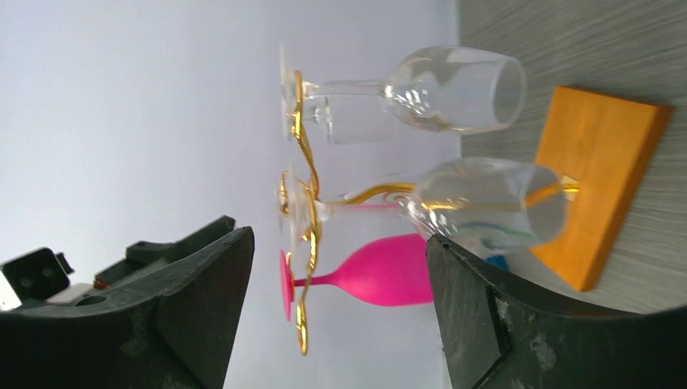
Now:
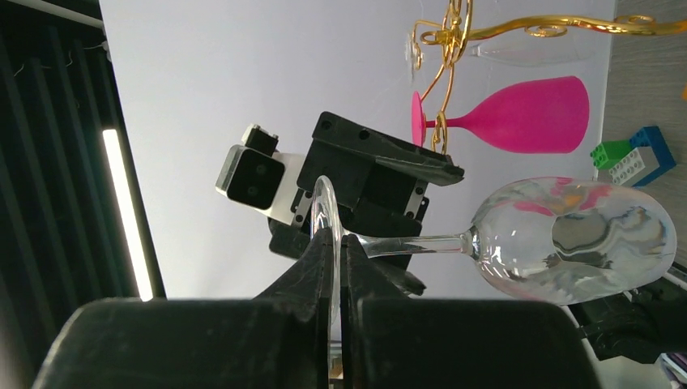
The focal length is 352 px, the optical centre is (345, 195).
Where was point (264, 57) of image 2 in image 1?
[124, 169]
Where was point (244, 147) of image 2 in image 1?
moved
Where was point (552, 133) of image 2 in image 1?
[414, 290]
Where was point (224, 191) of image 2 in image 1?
moved
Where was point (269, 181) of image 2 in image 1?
moved
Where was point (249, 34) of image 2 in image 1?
[105, 143]
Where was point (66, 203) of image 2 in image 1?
out of view
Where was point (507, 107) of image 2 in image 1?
[373, 264]
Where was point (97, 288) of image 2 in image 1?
out of view
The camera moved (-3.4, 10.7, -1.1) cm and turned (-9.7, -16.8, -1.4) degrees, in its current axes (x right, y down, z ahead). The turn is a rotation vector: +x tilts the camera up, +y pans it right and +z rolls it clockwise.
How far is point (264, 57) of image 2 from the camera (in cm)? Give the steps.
In image 1: (124, 169)
Lens distortion: small
Without the rotation = (124, 169) rotated by (9.7, 16.8, 1.4) degrees = (246, 111)
Shift in y = 111 - 57 = 54 px
Pixels from centre = 111 - 195 = -84 px
Depth = (focal length · move down - pixels from centre · move ahead) / shift = (352 · 10.7 - (-84) · (-1.1)) / 54 = (3766.4 - 92.4) / 54 = 3674 / 54 = 68.0 cm
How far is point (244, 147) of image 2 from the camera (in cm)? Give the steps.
In image 1: it moved, so can't triangulate
Estimated depth ≈ 26.6 cm
